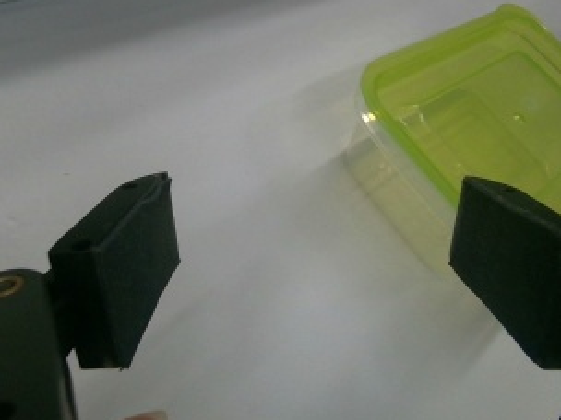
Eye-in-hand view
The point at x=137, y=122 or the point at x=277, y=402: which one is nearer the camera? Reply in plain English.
The point at x=277, y=402, it seems.
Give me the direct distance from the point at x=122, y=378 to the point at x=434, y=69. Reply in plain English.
Looks like 18.8 cm.
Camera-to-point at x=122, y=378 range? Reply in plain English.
Somewhere near 13.4 cm.
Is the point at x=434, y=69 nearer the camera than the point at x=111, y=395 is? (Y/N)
N
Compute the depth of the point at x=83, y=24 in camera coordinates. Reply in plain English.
It's about 19.9 cm away.
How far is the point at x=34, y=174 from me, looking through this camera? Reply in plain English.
Depth: 15.8 cm.
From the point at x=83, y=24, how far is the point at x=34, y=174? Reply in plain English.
About 8.8 cm apart.
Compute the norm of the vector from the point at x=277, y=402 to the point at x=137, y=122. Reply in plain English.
Roughly 13.2 cm.
